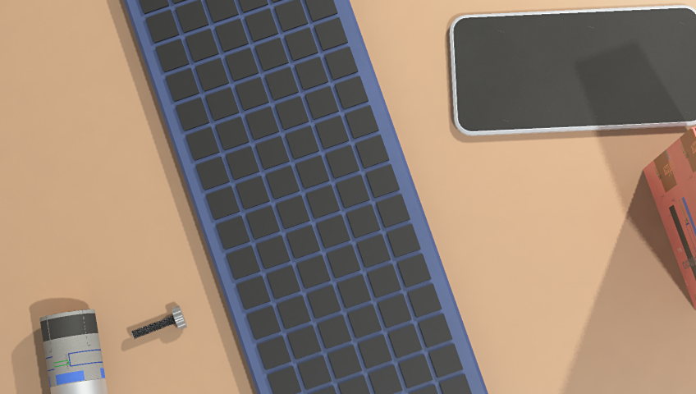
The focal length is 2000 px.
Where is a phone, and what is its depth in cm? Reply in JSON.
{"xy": [574, 70], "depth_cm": 121.6}
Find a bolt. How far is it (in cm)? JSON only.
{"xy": [162, 323], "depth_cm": 119.9}
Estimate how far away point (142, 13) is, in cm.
121.5
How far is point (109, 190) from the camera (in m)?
1.217
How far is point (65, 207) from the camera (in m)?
1.216
